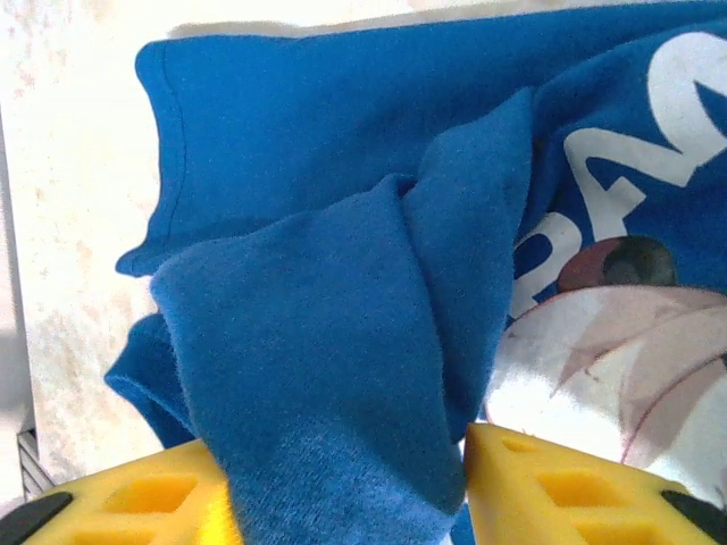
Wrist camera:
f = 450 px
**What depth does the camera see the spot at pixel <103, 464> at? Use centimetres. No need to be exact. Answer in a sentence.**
From the viewpoint of this photo, the spot at pixel <103, 464> is 38 cm away.

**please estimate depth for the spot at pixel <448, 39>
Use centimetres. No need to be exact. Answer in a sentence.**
The spot at pixel <448, 39> has a depth from the camera of 13 cm.

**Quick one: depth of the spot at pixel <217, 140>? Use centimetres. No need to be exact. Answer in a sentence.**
The estimated depth of the spot at pixel <217, 140> from the camera is 21 cm.

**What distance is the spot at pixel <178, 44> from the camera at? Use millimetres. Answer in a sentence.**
The spot at pixel <178, 44> is at a depth of 211 mm.

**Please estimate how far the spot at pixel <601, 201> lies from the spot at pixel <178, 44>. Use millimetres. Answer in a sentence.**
Measured in 3D, the distance from the spot at pixel <601, 201> to the spot at pixel <178, 44> is 200 mm.

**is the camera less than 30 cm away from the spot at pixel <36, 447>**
No

